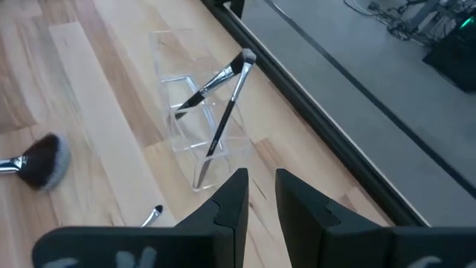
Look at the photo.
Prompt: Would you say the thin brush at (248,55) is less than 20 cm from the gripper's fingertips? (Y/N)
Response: Y

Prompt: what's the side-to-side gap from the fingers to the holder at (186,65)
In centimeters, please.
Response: That's 9.2 cm left.

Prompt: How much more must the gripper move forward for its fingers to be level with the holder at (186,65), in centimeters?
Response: Around 29.6 cm forward.

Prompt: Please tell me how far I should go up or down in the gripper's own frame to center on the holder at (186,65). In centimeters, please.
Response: It's 2.6 cm up.

